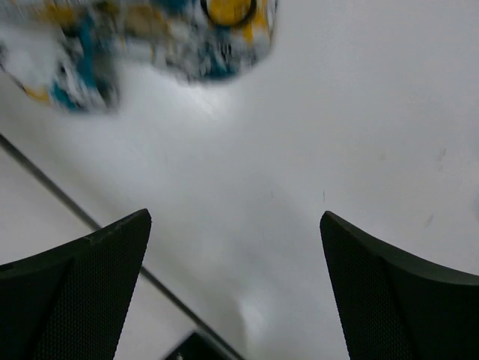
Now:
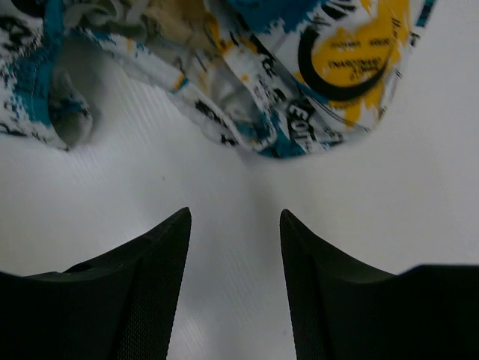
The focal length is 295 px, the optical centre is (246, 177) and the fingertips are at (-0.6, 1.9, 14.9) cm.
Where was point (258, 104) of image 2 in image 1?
[193, 47]
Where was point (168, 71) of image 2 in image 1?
[146, 51]
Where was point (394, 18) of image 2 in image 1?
out of view
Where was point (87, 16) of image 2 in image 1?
[99, 37]
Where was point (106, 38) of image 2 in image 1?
[111, 44]
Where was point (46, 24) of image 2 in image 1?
[84, 46]
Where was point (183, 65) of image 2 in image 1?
[154, 47]
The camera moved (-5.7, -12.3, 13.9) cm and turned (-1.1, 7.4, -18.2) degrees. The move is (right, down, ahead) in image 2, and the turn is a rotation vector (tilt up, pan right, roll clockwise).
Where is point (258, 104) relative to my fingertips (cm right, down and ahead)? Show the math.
Match in image 1: (193, 47)
Lens distortion: small
Without the rotation = (193, 47) rotated by (1.1, -7.4, 18.2) degrees = (199, 21)
Shift in y = 21 - 104 = -83 px
Pixels from centre = 21 - 177 = -156 px
Depth = (focal length * move down - pixels from centre * move ahead) / shift = (295 * (-12.3) - (-156) * 13.9) / (-83) = (-3628.5 - (-2168.4)) / (-83) = -1460.1 / (-83) = 17.6 cm
Right of the camera = (x - centre x) * depth / focal length = (258 - 246) * 17.6 / 295 = 0.7 cm
Down from the camera = (y - centre y) * depth / focal length = (104 - 177) * 17.6 / 295 = -4.4 cm
From the fingertips = (right, down, depth) - fingertips = (0.7, -4.4, 17.6) - (-0.6, 1.9, 14.9) = (1.3, -6.3, 2.7) cm
Would closing now pinch that exact spot? no
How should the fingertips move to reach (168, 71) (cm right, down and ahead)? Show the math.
Match in image 1: (146, 51)
Lens distortion: small
Without the rotation = (146, 51) rotated by (1.1, -7.4, 18.2) degrees = (150, 6)
Shift in y = 6 - 71 = -65 px
Pixels from centre = 6 - 177 = -171 px
Depth = (focal length * move down - pixels from centre * move ahead) / shift = (295 * (-12.3) - (-171) * 13.9) / (-65) = (-3628.5 - (-2376.9)) / (-65) = -1251.6 / (-65) = 19.3 cm
Right of the camera = (x - centre x) * depth / focal length = (168 - 246) * 19.3 / 295 = -5.1 cm
Down from the camera = (y - centre y) * depth / focal length = (71 - 177) * 19.3 / 295 = -6.9 cm
From the fingertips = (right, down, depth) - fingertips = (-5.1, -6.9, 19.3) - (-0.6, 1.9, 14.9) = (-4.5, -8.8, 4.4) cm
Would closing now pinch that exact spot? no
